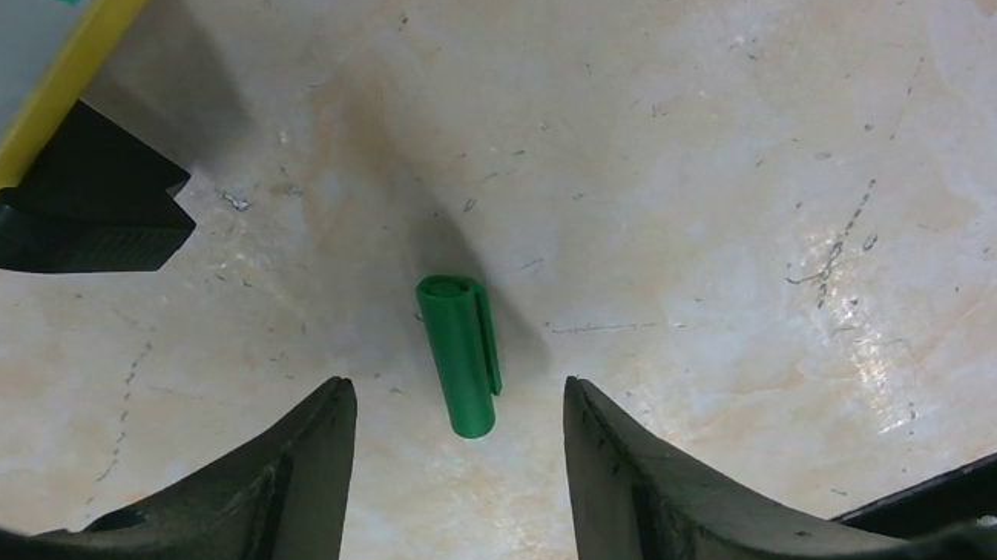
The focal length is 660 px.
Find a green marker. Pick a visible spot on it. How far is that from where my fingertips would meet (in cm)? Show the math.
Where the fingertips would meet: at (459, 396), depth ~ 14.9 cm
Green marker: at (450, 295), depth ~ 13.8 cm
Ahead = object depth - fingertip depth = 13.8 - 14.9 = -1.1 cm
Right of the fingertips ~ -0.2 cm
Down from the fingertips ~ -2.2 cm
Distance = sqrt(ahead**2 + right**2 + down**2) = sqrt((-1.1)**2 + (-0.2)**2 + (-2.2)**2) = 2.5 cm
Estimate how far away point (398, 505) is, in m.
0.185
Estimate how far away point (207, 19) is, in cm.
11.5
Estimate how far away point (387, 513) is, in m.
0.187
